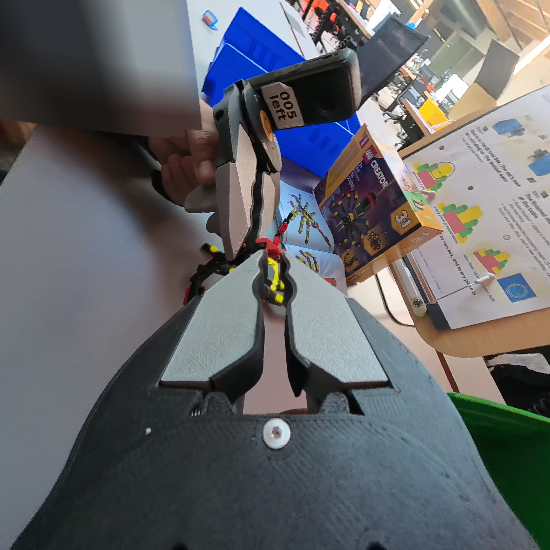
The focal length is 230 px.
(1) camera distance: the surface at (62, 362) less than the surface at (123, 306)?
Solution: yep
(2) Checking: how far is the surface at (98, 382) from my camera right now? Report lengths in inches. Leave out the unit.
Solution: 6.5
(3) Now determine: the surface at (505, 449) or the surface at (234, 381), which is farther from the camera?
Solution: surface at (505, 449)
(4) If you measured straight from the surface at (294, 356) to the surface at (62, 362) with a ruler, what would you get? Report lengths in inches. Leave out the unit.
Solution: 7.2
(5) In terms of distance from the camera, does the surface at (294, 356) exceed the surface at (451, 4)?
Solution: nope
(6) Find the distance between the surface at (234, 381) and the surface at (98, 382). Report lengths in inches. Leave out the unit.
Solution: 6.2
